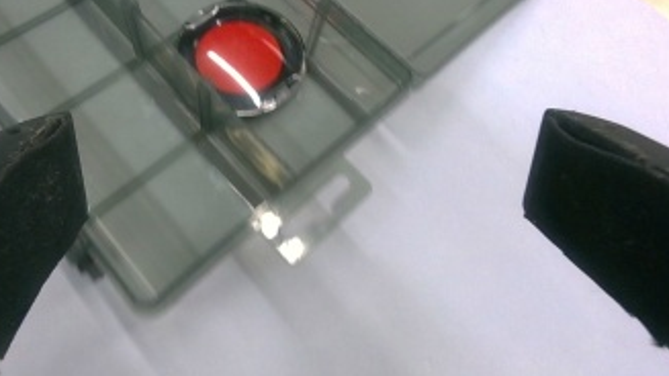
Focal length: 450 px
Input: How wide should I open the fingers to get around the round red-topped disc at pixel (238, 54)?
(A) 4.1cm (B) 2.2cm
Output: (A) 4.1cm
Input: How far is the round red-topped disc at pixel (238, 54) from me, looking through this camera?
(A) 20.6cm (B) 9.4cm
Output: (A) 20.6cm
